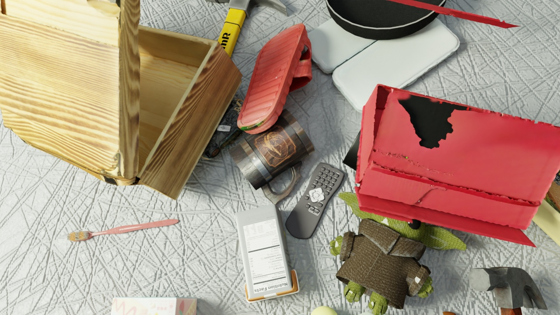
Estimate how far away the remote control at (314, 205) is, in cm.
61.0
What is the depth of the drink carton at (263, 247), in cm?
57.6
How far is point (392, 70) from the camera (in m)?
0.653
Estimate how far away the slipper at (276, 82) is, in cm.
64.0
